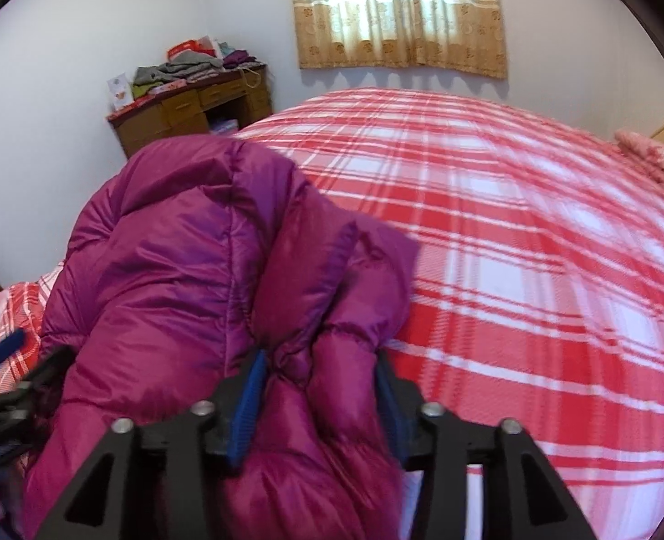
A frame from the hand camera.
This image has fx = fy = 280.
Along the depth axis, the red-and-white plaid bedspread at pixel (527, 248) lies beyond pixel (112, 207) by 6 centimetres.
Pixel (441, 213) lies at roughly 25 centimetres from the camera.
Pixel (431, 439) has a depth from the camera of 6 centimetres.
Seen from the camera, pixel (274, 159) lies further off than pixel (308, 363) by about 4 centimetres.
